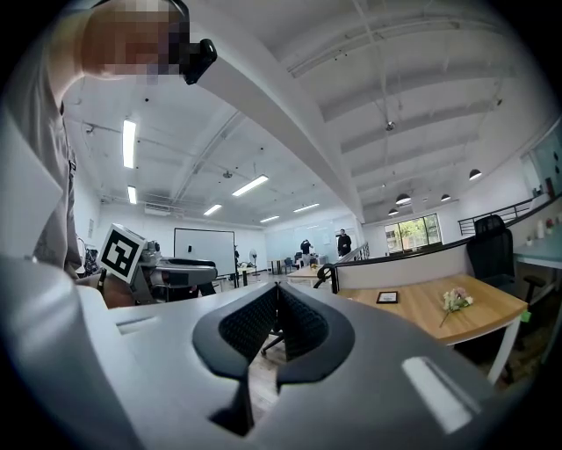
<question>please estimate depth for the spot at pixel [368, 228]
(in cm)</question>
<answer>638.5 cm</answer>
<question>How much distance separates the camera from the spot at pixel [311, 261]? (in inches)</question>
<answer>108.3 in</answer>
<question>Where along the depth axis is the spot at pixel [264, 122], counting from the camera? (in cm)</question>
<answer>88.8 cm</answer>
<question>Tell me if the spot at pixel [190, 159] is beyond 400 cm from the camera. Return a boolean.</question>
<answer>false</answer>
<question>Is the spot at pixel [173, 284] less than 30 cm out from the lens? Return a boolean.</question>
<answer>true</answer>
